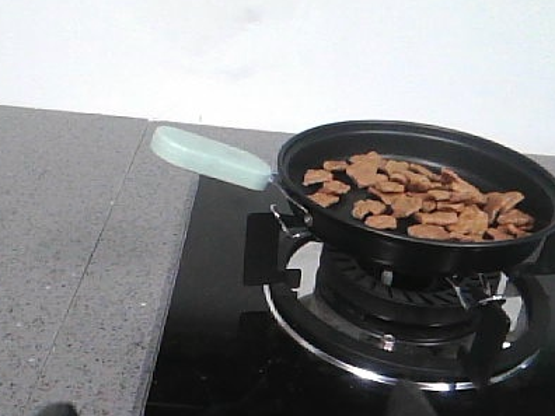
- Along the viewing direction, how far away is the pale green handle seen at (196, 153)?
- 0.333 m
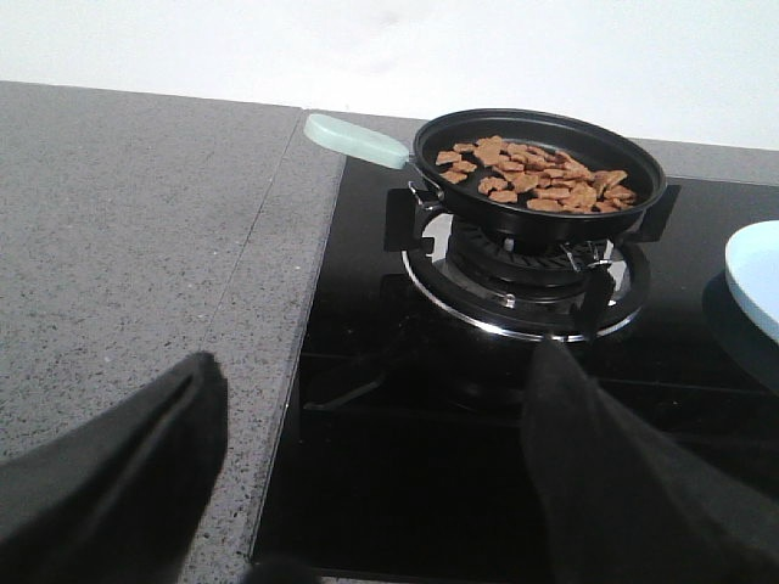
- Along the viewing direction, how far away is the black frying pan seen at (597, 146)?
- 0.449 m
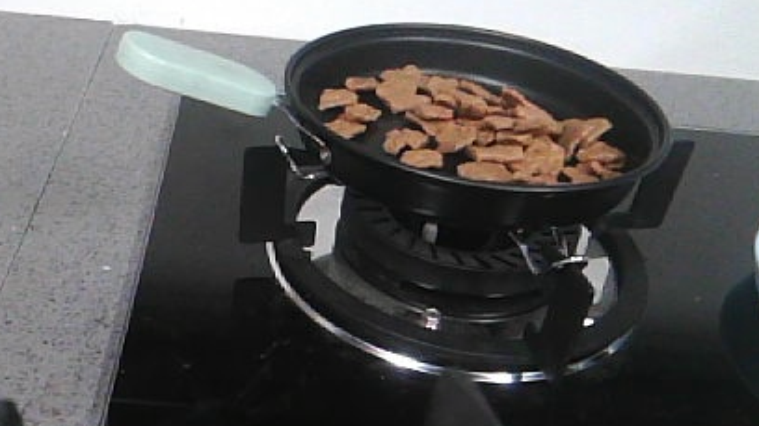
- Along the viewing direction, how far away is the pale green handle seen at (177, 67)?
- 0.333 m
